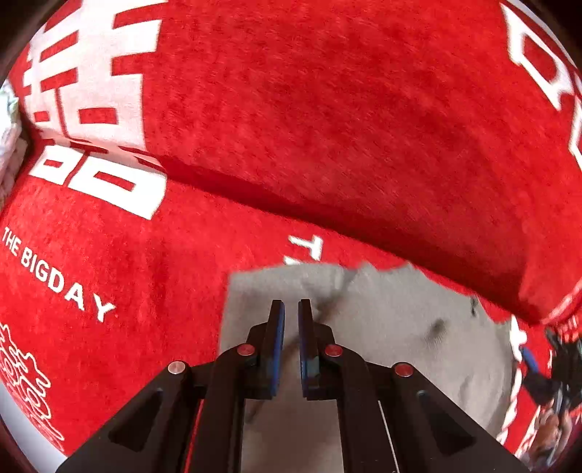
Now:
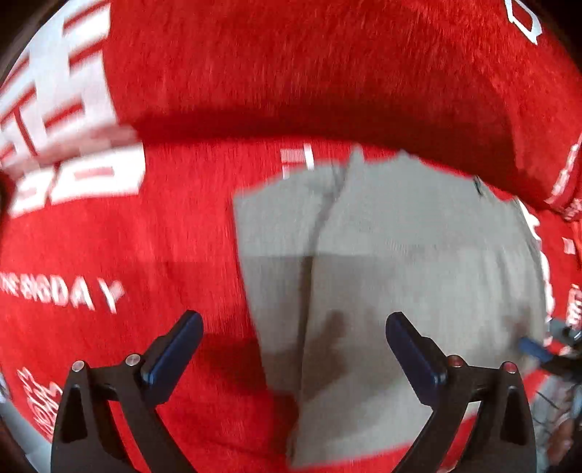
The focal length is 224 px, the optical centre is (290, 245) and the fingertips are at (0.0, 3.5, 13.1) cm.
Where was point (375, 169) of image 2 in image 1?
[377, 278]
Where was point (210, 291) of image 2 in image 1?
[189, 352]
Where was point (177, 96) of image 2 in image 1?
[205, 150]
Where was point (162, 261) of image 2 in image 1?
[155, 300]
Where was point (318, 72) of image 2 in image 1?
[347, 179]
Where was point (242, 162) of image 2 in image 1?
[253, 230]
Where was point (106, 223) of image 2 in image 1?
[113, 237]
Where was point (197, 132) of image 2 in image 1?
[218, 188]
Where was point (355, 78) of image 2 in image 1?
[384, 196]
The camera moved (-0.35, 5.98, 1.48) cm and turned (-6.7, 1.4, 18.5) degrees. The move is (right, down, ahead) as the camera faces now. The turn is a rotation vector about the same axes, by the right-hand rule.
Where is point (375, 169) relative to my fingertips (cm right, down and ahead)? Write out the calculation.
Match in image 1: (377, 278)
Lens distortion: too large to triangulate
Depth ≈ 20.1 cm
Right of the camera ≈ 8.4 cm
Down from the camera ≈ -7.5 cm
Offset = (right, down, depth) − fingertips = (8.4, -7.5, 20.1) − (0.0, 3.5, 13.1) = (8.4, -11.0, 7.0) cm
Between the fingers? no
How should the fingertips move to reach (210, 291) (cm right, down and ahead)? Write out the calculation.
Match in image 1: (189, 352)
Lens distortion: too large to triangulate
Depth ≈ 17.0 cm
Right of the camera ≈ -6.4 cm
Down from the camera ≈ 3.6 cm
Offset = (right, down, depth) − fingertips = (-6.4, 3.6, 17.0) − (0.0, 3.5, 13.1) = (-6.4, 0.1, 3.9) cm
Between the fingers? no
